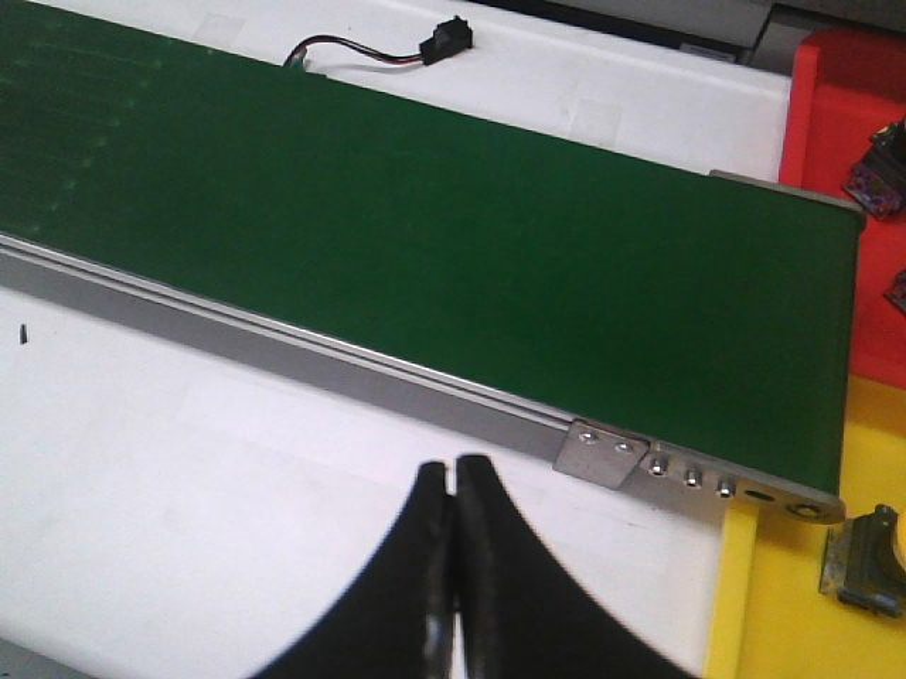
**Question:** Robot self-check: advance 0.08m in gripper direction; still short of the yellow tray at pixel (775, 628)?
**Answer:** yep

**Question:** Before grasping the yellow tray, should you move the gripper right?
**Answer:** yep

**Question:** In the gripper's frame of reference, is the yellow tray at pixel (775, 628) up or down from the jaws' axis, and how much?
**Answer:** 0.173m down

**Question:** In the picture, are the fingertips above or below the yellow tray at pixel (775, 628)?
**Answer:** above

